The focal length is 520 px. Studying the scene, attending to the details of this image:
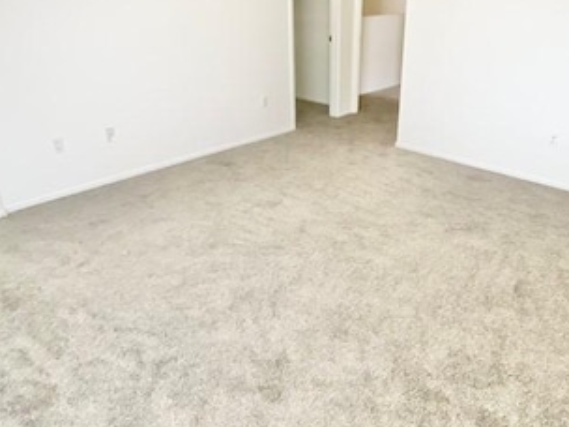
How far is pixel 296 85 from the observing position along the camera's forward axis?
281 inches

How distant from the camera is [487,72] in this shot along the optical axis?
4.47 m

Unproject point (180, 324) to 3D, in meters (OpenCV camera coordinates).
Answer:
(-0.52, 0.58, 2.85)

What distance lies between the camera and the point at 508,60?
4301mm

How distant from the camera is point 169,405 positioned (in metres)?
2.35

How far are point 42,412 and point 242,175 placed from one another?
9.06ft

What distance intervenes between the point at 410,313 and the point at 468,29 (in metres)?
2.95

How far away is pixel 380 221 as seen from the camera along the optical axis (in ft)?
12.6

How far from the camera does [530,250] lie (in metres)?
3.37

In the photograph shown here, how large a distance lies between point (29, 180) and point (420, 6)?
3666mm

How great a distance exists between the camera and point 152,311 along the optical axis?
2967mm

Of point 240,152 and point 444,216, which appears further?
point 240,152

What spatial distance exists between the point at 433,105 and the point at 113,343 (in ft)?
12.0

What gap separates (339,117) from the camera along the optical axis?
6403mm

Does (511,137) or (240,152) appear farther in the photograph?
(240,152)

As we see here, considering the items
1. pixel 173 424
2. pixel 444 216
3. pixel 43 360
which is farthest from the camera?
pixel 444 216

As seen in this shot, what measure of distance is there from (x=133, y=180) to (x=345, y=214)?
1.94m

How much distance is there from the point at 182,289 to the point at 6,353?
34.8 inches

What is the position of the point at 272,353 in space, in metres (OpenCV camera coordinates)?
(-0.04, 0.68, 2.60)

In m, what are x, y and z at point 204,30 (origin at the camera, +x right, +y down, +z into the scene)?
(-0.68, -1.68, 4.81)

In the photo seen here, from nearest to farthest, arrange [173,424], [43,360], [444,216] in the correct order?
[173,424]
[43,360]
[444,216]

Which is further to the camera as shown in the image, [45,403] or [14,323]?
[14,323]

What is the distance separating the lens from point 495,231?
363 centimetres
